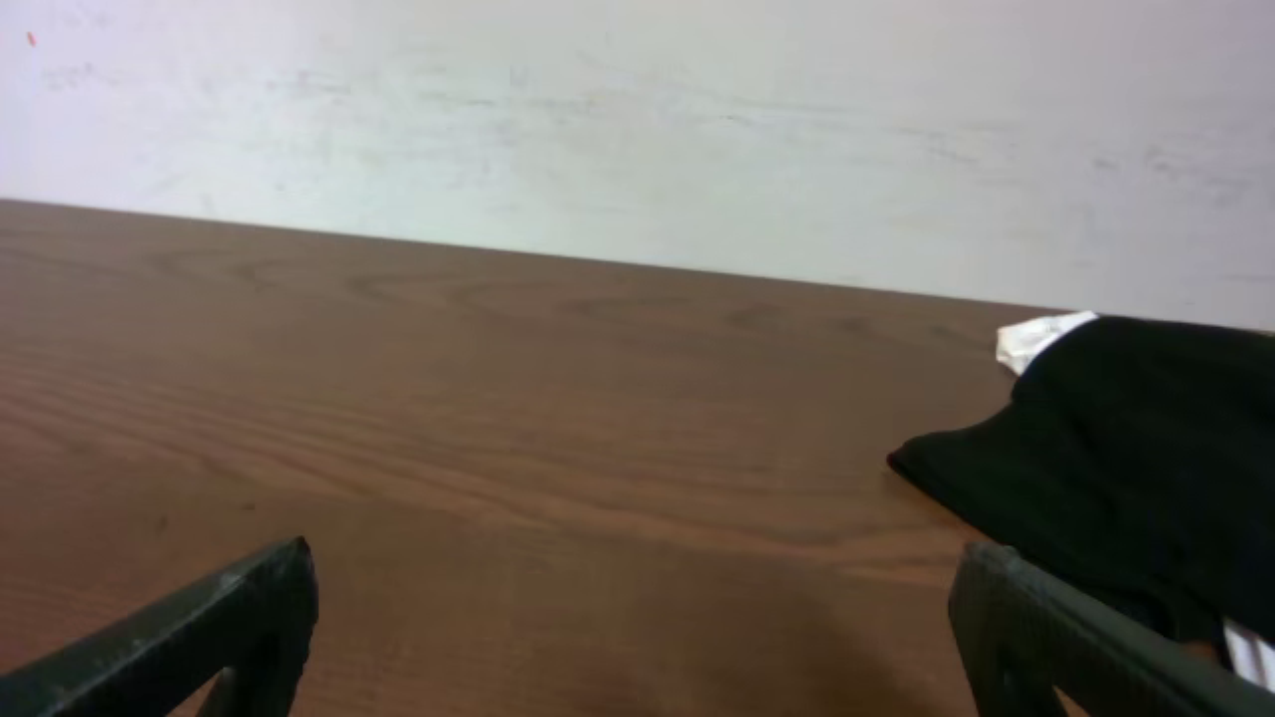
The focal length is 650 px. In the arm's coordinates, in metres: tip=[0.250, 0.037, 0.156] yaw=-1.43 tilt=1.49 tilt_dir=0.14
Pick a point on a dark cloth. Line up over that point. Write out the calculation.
Dark cloth: pixel (1112, 477)
Going straight down, the gripper lands: below the image
Gap right in the image ≈ 0.264 m
Gap up in the image ≈ 0.210 m
Image right, in the arm's axes = (cos(yaw), sin(yaw)) = (cos(-1.43), sin(-1.43)) = (0.140, -0.990)
Image up, in the arm's axes = (-sin(yaw), cos(yaw)) = (0.990, 0.140)
Move = gap right × image right + gap up × image up = 0.264 × (0.140, -0.990) + 0.210 × (0.990, 0.140) = (0.245, -0.232) m
Target = tip + move = (0.250, 0.037) + (0.245, -0.232) = (0.495, -0.195) m
Distance to move = √(0.245² + (-0.232)²) = 0.337 m
Lined up before the move (within 0.02 m)? 0.337 ≥ 0.02, so no
